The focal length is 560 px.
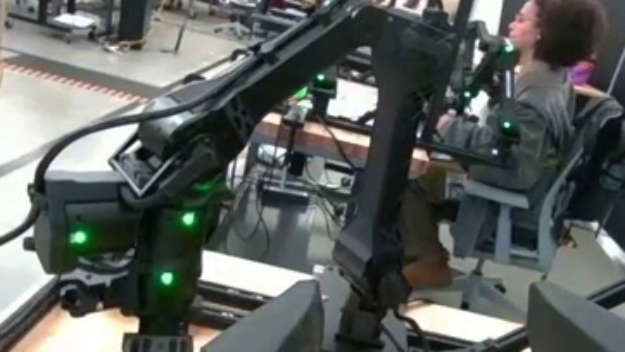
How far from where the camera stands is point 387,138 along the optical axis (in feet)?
1.965

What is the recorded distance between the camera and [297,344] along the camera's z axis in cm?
8.2

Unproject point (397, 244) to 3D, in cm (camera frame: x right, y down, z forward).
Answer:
(10.2, 8.1, 64.9)

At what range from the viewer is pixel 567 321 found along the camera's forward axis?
0.081 metres

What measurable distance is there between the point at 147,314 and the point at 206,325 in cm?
22.1

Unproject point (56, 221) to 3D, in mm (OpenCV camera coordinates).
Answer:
(-185, 34, 431)

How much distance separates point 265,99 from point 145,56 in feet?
18.546

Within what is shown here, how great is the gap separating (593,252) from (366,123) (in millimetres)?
2421

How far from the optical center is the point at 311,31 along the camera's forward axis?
50.8 cm

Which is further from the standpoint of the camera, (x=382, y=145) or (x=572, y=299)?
(x=382, y=145)

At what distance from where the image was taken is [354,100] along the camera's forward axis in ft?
6.802

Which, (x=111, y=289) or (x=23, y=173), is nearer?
(x=111, y=289)

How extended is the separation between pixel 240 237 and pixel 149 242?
206.0 centimetres

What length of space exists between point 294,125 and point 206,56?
4.441 metres

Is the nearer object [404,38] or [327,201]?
[404,38]

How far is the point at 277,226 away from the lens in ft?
8.825

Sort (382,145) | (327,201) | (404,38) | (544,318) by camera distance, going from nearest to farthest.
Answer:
1. (544,318)
2. (404,38)
3. (382,145)
4. (327,201)

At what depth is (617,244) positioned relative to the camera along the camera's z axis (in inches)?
136.11

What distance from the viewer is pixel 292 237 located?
2622 millimetres

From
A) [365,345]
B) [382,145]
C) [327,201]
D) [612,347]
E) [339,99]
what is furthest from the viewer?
[327,201]

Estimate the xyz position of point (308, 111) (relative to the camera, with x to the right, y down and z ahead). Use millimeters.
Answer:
(-7, -206, 1838)

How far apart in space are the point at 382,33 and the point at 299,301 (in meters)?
0.469

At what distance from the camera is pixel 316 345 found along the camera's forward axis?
0.313ft
